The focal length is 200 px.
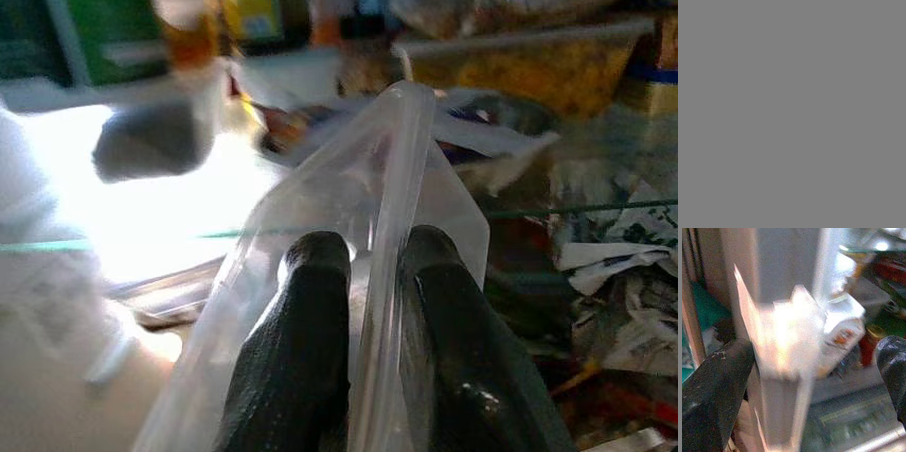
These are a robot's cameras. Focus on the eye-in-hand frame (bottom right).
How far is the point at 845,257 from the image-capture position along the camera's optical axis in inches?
11.41

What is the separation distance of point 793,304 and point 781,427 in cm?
10.7

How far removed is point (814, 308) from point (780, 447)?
142 mm

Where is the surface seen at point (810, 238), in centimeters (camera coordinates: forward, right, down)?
(6.3, 0.5, -3.3)

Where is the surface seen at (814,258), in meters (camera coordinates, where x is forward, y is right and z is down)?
(0.068, 0.007, -0.028)

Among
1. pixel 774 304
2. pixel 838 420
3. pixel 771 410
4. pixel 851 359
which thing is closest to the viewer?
pixel 774 304

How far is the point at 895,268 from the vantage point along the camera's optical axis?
0.43m

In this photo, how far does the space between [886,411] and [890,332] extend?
199 mm

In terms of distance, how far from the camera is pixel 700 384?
64mm

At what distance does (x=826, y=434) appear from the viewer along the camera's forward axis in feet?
1.35

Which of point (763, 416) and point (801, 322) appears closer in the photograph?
point (801, 322)

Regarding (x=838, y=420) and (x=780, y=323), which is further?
(x=838, y=420)

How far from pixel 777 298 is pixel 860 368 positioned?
14.91 inches

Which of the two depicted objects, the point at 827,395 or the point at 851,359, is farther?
the point at 827,395

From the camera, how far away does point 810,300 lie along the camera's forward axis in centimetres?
7.6

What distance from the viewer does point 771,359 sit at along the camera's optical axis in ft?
0.28

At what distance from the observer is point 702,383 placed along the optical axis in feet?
0.21

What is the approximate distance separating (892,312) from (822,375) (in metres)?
0.19

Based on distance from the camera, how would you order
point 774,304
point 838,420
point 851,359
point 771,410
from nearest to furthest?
point 774,304 → point 771,410 → point 851,359 → point 838,420

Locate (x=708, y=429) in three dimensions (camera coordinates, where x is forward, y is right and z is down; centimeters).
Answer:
(6.3, -2.6, 2.8)

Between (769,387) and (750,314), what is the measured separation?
1.63 inches

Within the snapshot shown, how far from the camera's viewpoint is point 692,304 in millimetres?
234

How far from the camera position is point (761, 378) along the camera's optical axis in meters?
0.10
